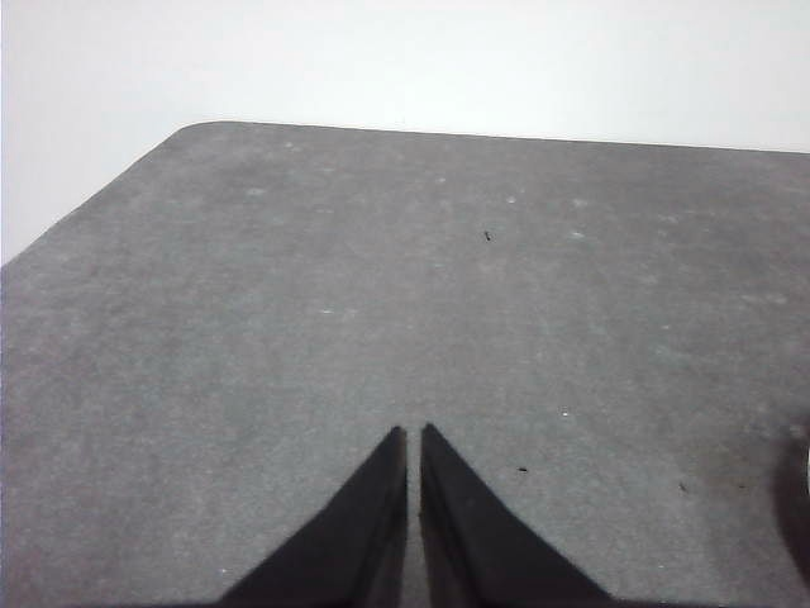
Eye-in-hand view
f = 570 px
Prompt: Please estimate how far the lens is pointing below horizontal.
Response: 33 deg

